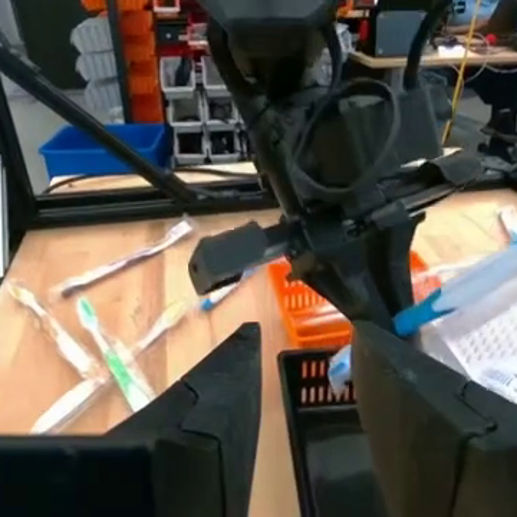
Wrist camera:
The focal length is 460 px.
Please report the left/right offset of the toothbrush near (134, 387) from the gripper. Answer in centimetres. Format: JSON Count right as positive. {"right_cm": -11.2}
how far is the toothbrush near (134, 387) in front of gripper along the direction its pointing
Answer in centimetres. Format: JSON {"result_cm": 21.8}
